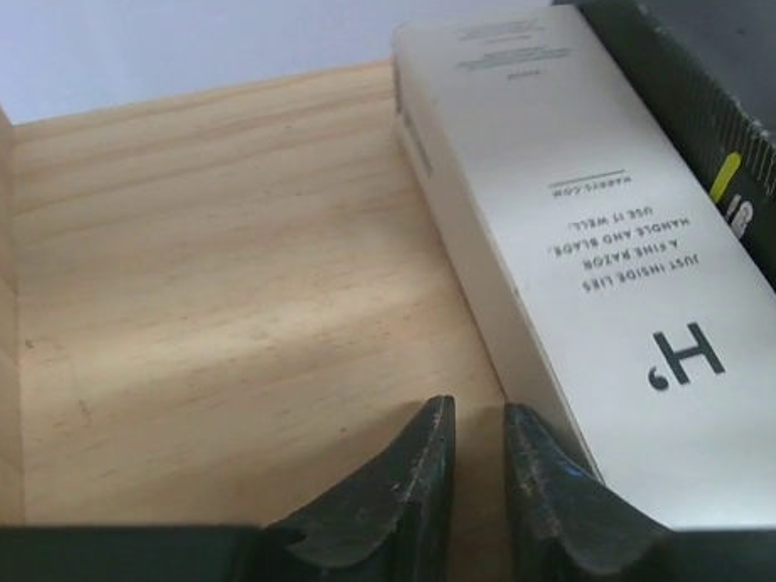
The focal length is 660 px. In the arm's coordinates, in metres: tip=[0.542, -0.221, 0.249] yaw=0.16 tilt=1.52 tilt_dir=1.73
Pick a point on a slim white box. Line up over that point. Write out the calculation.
Slim white box: at (626, 314)
Going straight down, the gripper lands at: (475, 430)
Gap right in the image ≈ 0.027 m
Gap up in the image ≈ 0.010 m
Image right, in the arm's axes = (cos(yaw), sin(yaw)) = (cos(0.16), sin(0.16)) = (0.987, 0.159)
Image up, in the arm's axes = (-sin(yaw), cos(yaw)) = (-0.159, 0.987)
Move = gap right × image right + gap up × image up = 0.027 × (0.987, 0.159) + 0.010 × (-0.159, 0.987) = (0.025, 0.014) m
New position = tip + move = (0.542, -0.221) + (0.025, 0.014) = (0.567, -0.207) m
Distance to move = √(0.025² + 0.014²) = 0.029 m
Lined up before moving (within 0.02 m)? 0.029 ≥ 0.02, so no
